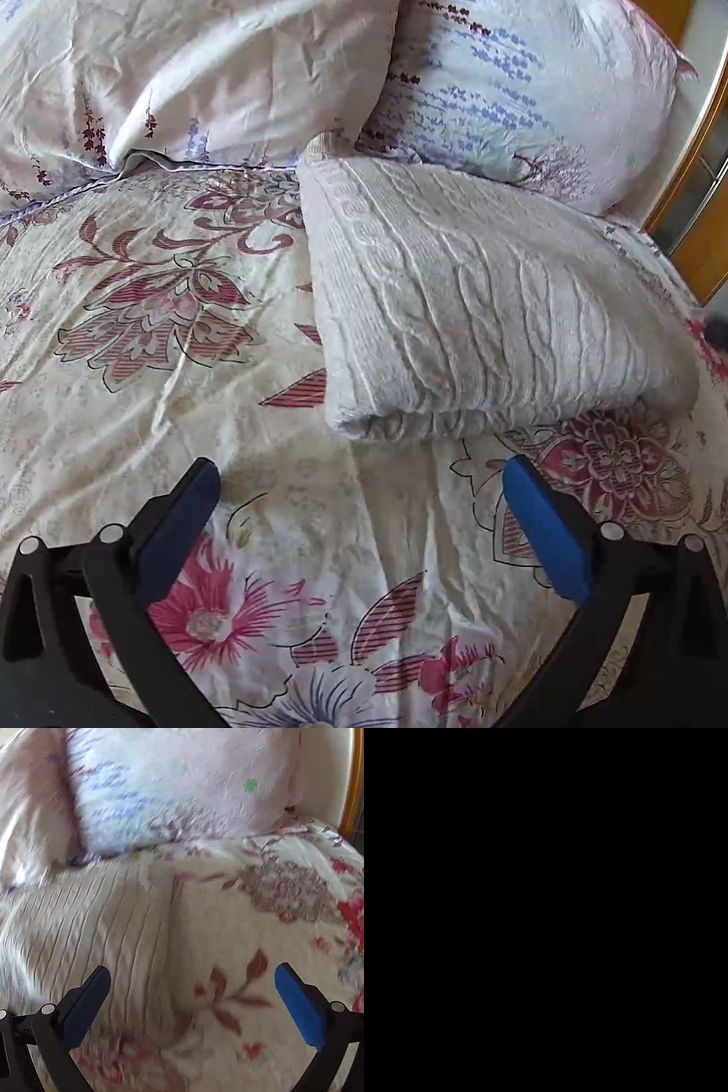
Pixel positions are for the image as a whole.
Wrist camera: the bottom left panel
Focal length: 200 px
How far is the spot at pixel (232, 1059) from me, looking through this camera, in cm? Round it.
12
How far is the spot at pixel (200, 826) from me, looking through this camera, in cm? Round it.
33
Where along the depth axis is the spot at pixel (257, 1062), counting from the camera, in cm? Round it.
11
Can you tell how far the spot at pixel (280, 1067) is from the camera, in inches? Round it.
4
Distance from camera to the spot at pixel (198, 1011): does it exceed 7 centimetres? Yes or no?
yes
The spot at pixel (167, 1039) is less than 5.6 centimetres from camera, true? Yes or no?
no
